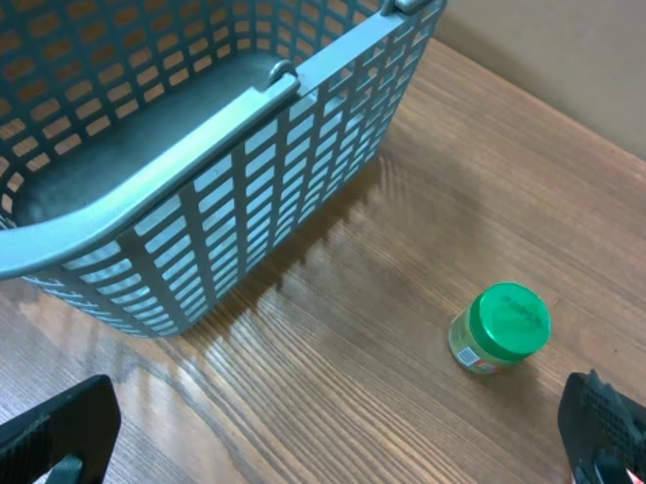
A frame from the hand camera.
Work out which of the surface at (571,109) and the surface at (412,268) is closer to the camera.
surface at (412,268)
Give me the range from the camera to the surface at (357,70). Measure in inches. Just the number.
11.4
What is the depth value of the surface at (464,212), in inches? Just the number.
20.8
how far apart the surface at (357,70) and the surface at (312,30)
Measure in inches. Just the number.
10.2
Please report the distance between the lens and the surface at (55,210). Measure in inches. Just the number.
18.2
